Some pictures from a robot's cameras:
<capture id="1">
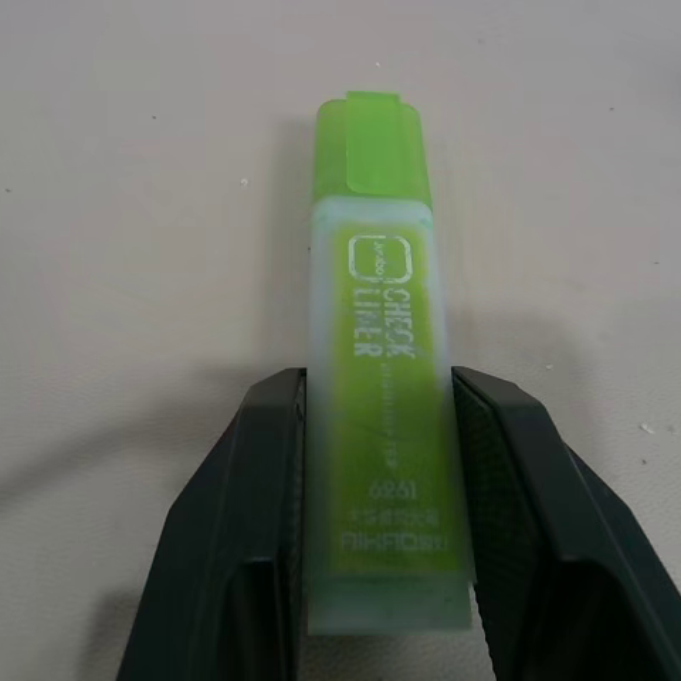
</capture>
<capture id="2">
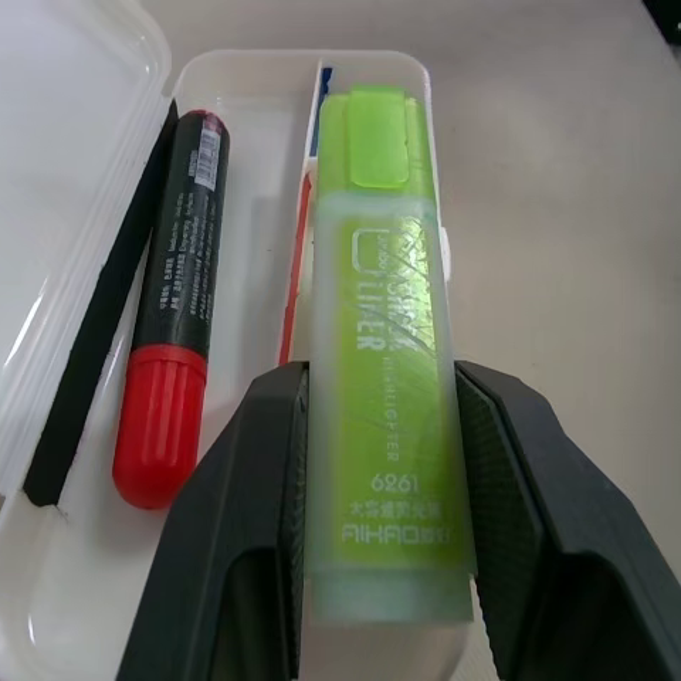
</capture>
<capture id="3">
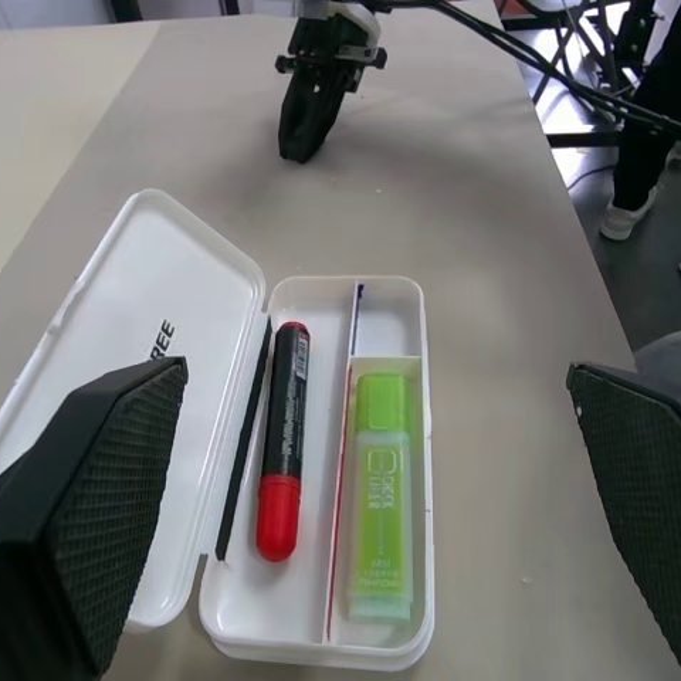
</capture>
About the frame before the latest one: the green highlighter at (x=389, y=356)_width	23 mm
